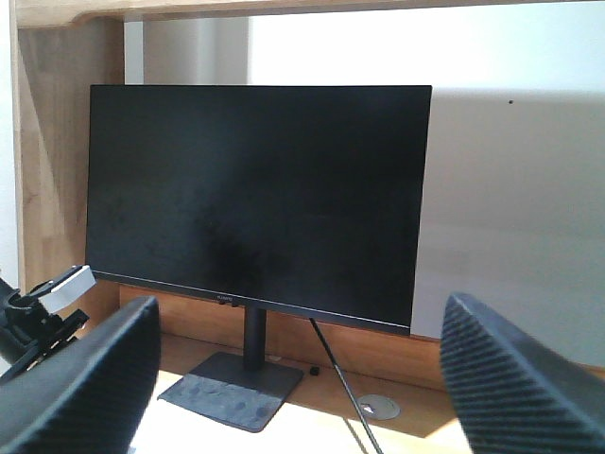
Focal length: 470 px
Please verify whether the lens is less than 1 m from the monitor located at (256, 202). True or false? True
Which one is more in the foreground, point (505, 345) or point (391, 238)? That would be point (505, 345).
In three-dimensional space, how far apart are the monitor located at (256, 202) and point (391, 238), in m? My estimate is 0.201 m.
